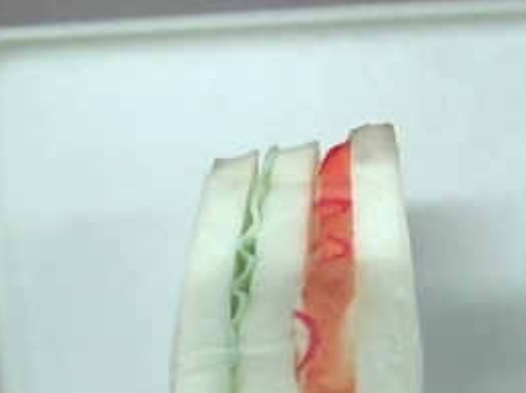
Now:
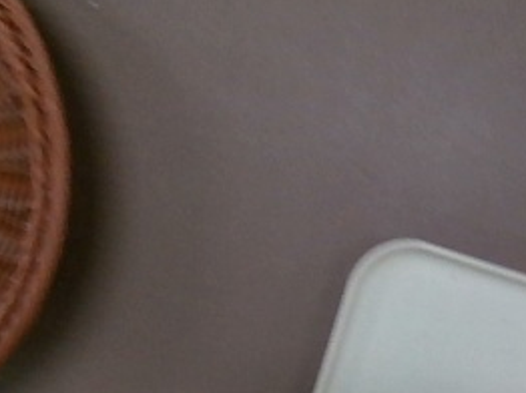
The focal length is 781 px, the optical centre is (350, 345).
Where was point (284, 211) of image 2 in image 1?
out of view
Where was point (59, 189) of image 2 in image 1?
out of view
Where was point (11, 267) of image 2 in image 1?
out of view
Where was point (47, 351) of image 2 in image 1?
out of view
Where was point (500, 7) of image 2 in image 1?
out of view
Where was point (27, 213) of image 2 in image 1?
out of view
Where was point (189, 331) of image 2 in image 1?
out of view
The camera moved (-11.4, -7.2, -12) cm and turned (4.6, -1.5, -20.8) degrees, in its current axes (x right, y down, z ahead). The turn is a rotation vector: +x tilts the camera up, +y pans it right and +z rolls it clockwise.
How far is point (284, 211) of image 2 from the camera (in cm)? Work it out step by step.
Match in image 1: out of view, so can't triangulate
Estimated depth ≈ 43.7 cm
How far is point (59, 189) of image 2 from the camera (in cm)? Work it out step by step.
Match in image 1: out of view, so can't triangulate
Estimated depth ≈ 39.1 cm
